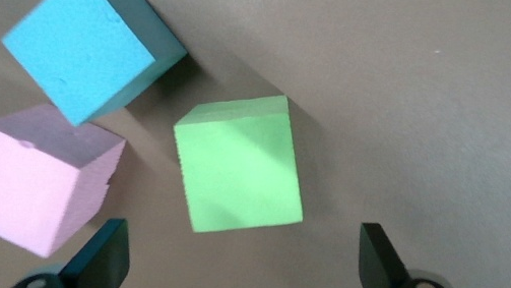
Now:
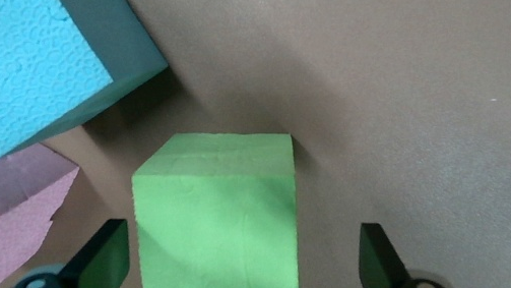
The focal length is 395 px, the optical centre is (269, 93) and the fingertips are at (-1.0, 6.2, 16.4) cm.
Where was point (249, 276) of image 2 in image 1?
[263, 190]
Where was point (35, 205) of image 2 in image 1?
[99, 165]
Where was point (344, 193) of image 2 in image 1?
[332, 136]
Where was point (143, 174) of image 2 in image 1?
[182, 124]
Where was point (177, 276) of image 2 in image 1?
[212, 196]
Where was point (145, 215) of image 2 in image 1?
[185, 154]
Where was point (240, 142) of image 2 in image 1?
[248, 103]
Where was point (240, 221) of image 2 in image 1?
[253, 150]
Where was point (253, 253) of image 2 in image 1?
[264, 173]
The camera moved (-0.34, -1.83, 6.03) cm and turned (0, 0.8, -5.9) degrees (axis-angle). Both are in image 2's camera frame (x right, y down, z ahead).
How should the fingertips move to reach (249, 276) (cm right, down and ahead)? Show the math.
In image 1: (263, 190)
Lens distortion: small
With the camera's turn undone = (263, 190) rotated by (0, -0.8, 5.9) degrees = (248, 189)
Disparity in y = 189 - 276 = -87 px
Pixels from centre = 189 - 93 = 96 px
Depth = (focal length · move down - pixels from centre · move ahead) / disparity = (395 · (-1.83) - 96 · 6.03) / (-87) = (-722.85 - 578.88) / (-87) = -1301.73 / (-87) = 15.0 cm
Right of the camera = (x - centre x) · depth / focal length = (249 - 269) · 15.0 / 395 = -0.8 cm
Down from the camera = (y - centre y) · depth / focal length = (276 - 93) · 15.0 / 395 = 6.9 cm
From the fingertips = (right, down, depth) - fingertips = (-0.8, 6.9, 15.0) - (-1.0, 6.2, 16.4) = (0.2, 0.7, -1.4) cm
Would closing now pinch that exact spot? yes
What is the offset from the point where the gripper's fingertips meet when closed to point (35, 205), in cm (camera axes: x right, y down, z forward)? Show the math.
In image 1: (99, 165)
Lens distortion: small
With the camera's turn undone = (99, 165) rotated by (0, -0.8, 5.9) degrees = (86, 147)
Disparity in y = 147 - 205 = -58 px
Pixels from centre = 147 - 93 = 54 px
Depth = (focal length · move down - pixels from centre · move ahead) / disparity = (395 · (-1.83) - 54 · 6.03) / (-58) = (-722.85 - 325.62) / (-58) = -1048.47 / (-58) = 18.1 cm
Right of the camera ≈ -10.9 cm
Down from the camera ≈ 5.2 cm
From the fingertips = (right, down, depth) - fingertips = (-10.9, 5.2, 18.1) - (-1.0, 6.2, 16.4) = (-9.9, -1.0, 1.7) cm
Would closing now pinch that exact spot? no
